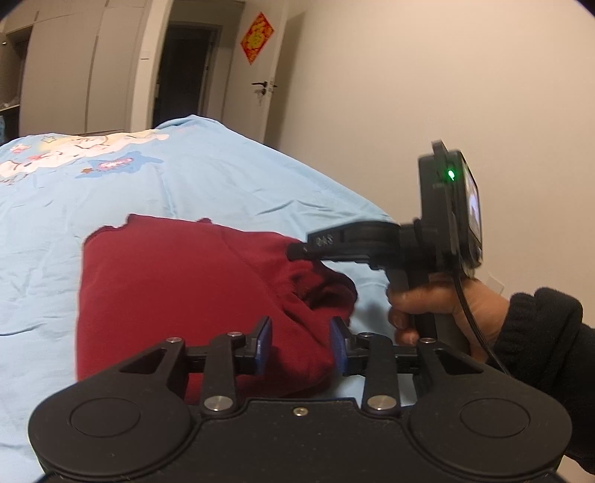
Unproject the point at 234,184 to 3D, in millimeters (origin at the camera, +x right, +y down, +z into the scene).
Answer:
(-151, -153, 570)

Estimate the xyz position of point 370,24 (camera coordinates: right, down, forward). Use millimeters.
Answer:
(470, -1653, 1437)

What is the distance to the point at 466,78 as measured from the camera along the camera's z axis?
3.449ft

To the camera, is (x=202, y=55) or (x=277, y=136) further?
(x=202, y=55)

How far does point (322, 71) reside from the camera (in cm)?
192.8

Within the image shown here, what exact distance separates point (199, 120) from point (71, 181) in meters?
0.888

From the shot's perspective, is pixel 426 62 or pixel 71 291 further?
pixel 426 62

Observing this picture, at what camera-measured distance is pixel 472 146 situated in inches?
45.30

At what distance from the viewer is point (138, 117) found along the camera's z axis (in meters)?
2.101

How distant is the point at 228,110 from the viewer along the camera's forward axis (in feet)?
8.198

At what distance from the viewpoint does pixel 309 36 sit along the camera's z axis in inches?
76.94

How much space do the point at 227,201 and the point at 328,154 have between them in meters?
1.742

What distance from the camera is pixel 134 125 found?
2.115 metres

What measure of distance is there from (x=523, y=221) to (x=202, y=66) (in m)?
4.370

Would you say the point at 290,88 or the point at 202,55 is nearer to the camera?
the point at 290,88

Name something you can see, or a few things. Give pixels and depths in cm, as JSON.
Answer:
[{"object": "light blue bed cover", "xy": [208, 185], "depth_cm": 54.8}, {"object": "dark red garment", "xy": [178, 286], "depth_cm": 19.5}]

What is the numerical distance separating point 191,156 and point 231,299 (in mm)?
668

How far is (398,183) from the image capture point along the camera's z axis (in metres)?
1.606
